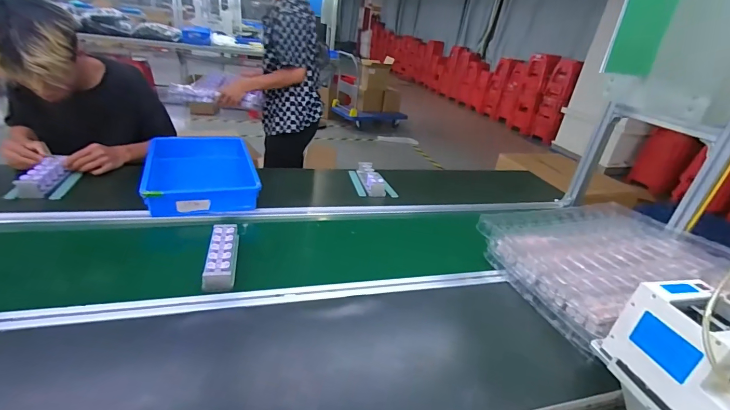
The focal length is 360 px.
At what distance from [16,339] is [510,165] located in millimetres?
2306

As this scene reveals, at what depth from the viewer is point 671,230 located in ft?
3.29

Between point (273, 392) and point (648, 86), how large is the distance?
1.25 m

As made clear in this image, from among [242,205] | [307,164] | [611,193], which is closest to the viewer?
[242,205]

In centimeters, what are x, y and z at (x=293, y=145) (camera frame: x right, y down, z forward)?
(-34.4, -28.4, 172.3)

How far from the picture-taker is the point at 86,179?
1158mm

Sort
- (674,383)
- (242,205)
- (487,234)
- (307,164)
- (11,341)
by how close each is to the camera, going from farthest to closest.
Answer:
1. (307,164)
2. (242,205)
3. (487,234)
4. (11,341)
5. (674,383)

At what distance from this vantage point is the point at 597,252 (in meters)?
0.90

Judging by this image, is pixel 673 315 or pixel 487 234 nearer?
pixel 673 315

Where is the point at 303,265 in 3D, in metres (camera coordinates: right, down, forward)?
(-0.164, 0.163, 0.971)

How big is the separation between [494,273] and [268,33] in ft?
4.47

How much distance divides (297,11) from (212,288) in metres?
1.30

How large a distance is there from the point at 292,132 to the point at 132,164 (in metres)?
0.65

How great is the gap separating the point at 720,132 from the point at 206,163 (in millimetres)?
1514

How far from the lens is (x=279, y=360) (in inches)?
24.94

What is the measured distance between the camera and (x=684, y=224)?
39.42 inches

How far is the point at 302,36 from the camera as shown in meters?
1.59

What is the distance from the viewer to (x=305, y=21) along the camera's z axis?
5.212ft

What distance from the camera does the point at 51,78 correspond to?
3.283ft

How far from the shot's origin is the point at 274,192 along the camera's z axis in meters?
1.29

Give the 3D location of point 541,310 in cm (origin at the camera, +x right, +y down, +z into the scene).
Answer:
(38.2, 22.9, 78.2)

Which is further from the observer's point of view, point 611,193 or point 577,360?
point 611,193
